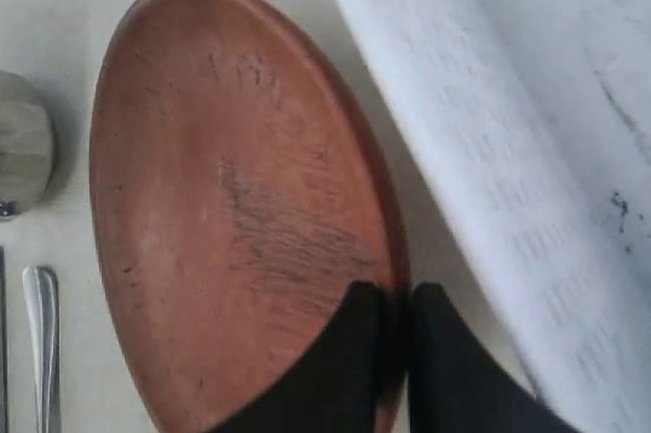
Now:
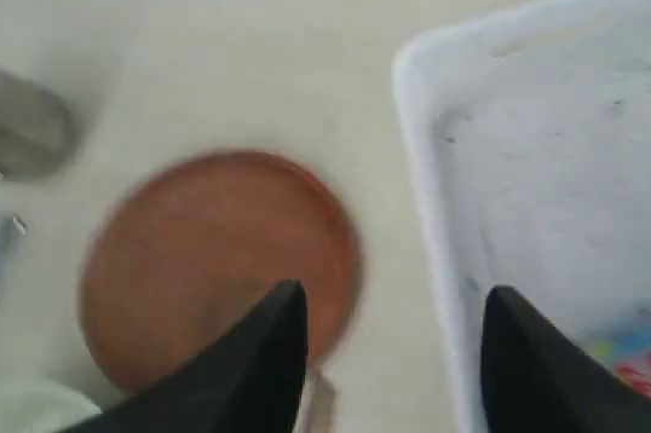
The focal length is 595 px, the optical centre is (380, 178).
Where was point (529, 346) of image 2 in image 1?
on the gripper
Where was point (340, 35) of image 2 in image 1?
out of view
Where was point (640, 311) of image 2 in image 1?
out of view
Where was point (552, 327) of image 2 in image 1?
on the gripper
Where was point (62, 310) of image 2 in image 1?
[124, 388]
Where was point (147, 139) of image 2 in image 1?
hidden
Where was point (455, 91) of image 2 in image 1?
out of view
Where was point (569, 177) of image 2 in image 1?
out of view
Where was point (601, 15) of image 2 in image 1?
out of view
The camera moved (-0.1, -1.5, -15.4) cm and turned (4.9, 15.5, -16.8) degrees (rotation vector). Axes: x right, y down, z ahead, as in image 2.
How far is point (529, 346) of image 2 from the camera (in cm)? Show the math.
Same point in image 1: it moves with the camera, so can't triangulate
Depth ≈ 9.1 cm
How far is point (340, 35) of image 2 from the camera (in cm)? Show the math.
Same point in image 1: out of view, so can't triangulate
Depth ≈ 36.0 cm
